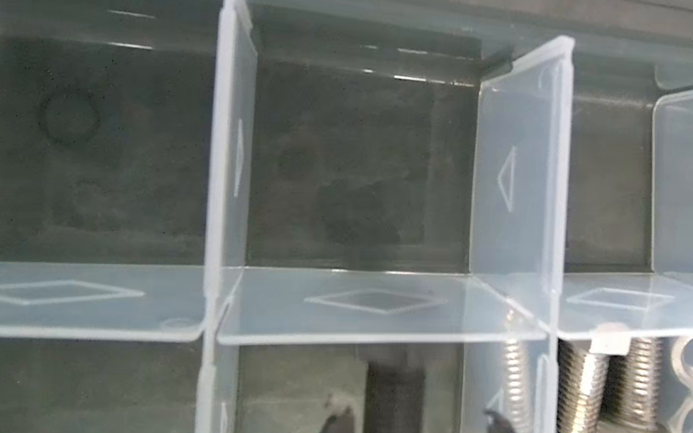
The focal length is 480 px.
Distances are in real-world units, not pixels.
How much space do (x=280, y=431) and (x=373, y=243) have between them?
0.06 metres

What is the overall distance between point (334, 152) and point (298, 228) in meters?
0.02

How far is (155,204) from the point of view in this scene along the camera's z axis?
145 mm

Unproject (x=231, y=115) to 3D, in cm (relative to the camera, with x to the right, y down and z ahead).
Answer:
(-2.1, -1.9, 9.5)

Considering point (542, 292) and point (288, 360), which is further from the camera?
point (288, 360)

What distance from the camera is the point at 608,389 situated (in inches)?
6.21

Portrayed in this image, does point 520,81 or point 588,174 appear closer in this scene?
point 520,81

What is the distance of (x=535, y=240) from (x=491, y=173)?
0.03 m

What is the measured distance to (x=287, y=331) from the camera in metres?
0.10

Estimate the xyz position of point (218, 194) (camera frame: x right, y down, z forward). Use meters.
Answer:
(-0.023, -0.004, 0.093)

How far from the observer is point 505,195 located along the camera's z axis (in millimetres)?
127

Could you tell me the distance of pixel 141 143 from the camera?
0.470ft

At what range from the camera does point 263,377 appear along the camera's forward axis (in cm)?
15.2

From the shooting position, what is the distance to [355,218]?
5.92 inches

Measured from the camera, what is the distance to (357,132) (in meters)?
0.15

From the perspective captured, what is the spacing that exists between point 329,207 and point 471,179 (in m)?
0.05

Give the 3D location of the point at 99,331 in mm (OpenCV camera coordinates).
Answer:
(-43, 19, 96)

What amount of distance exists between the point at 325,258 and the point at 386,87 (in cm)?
5.3

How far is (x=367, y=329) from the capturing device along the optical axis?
104mm

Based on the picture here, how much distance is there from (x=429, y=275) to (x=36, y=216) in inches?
4.36

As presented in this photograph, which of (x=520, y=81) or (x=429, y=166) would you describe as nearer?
(x=520, y=81)
